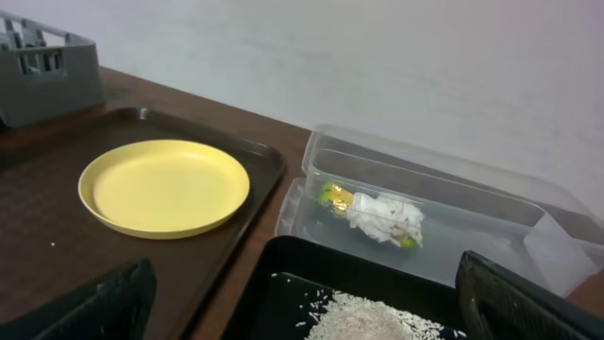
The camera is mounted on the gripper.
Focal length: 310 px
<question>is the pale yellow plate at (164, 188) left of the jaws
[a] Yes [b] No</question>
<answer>[a]</answer>
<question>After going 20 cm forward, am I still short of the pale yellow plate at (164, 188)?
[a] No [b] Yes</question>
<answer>[b]</answer>
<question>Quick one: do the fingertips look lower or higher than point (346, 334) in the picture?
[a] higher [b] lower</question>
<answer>[a]</answer>
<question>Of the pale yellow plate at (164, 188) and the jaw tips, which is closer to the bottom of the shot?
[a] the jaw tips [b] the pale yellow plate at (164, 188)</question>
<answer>[a]</answer>
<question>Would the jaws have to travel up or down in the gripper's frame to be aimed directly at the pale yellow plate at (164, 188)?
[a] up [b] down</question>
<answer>[b]</answer>
